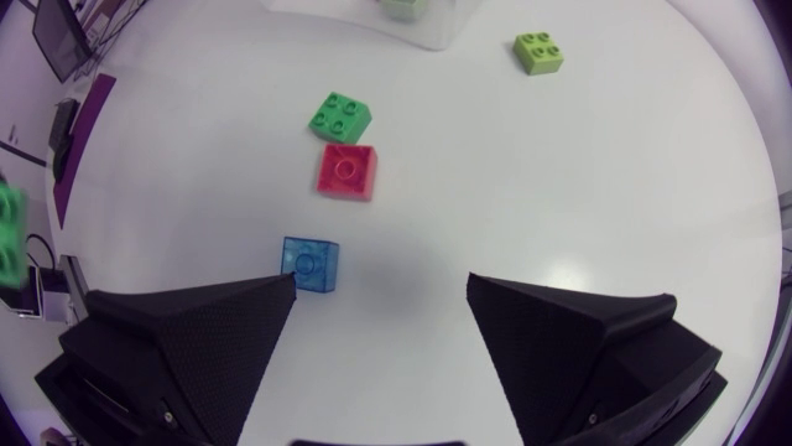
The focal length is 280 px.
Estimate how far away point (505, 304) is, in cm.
7.7
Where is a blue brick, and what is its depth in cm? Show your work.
Pixel: (309, 263)
Edge pixels: (306, 290), (312, 239)
Size in the image = √((312 − 306)² + (290 − 239)²) = 51 px
Physical size ≈ 3.2 cm
Distance = focal length × physical size / size in the image = 280 × 3.2 / 51 = 17.6 cm
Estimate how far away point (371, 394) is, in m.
0.163
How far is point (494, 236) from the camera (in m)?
0.173
